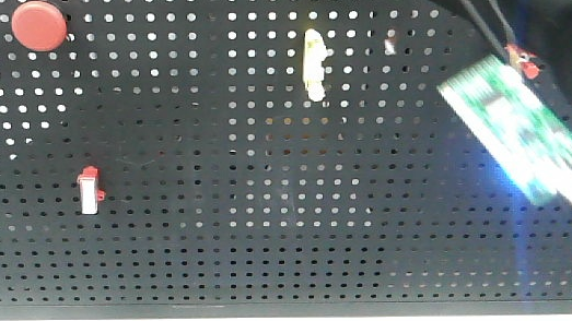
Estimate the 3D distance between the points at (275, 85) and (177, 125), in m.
0.09
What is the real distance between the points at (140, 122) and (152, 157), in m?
0.04
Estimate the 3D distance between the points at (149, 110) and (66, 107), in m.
0.07
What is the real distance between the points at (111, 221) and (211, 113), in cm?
14.7
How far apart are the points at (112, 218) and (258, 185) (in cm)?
14.1
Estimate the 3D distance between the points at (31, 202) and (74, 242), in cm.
5.9
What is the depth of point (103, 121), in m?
0.46
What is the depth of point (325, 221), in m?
0.50
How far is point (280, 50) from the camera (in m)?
0.43
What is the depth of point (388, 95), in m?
0.45
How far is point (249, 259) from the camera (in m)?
0.53
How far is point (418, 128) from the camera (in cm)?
46.7
